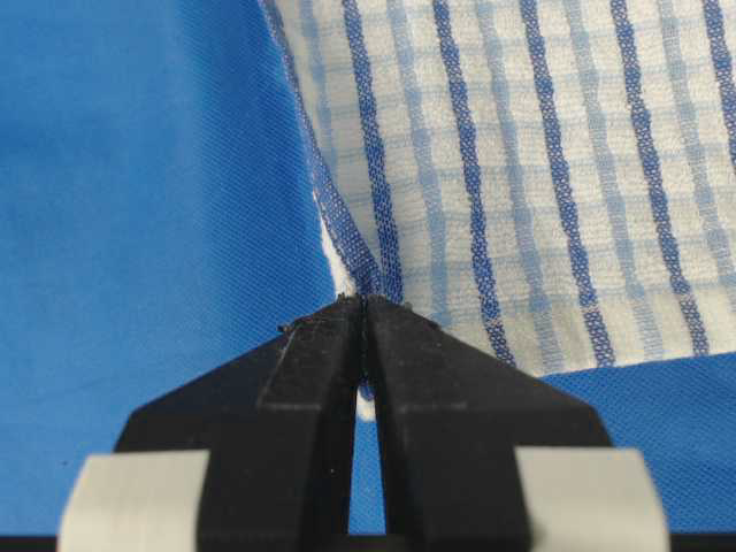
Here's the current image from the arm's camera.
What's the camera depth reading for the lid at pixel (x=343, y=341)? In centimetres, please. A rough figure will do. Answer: I don't see any lid in this image.
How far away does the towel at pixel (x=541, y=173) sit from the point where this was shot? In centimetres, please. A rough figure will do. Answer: 22cm.
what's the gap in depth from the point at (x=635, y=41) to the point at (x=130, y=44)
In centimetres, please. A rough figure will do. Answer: 3cm.
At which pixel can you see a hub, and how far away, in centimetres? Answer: I can't tell, because I don't see any hub.
